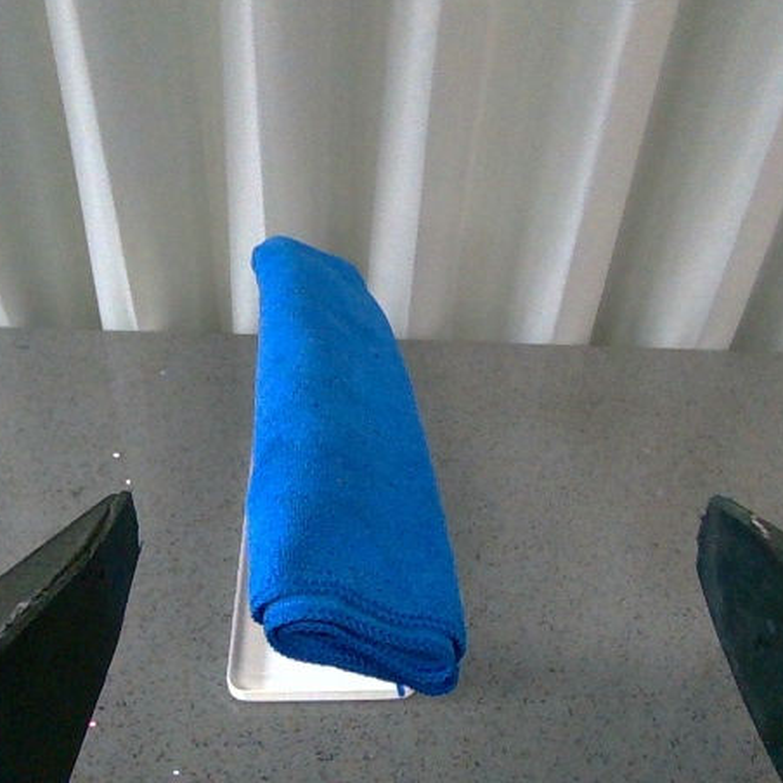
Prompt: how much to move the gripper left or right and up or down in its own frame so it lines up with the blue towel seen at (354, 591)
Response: left 0.006 metres, down 0.147 metres

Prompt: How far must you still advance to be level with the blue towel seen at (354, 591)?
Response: 0.123 metres

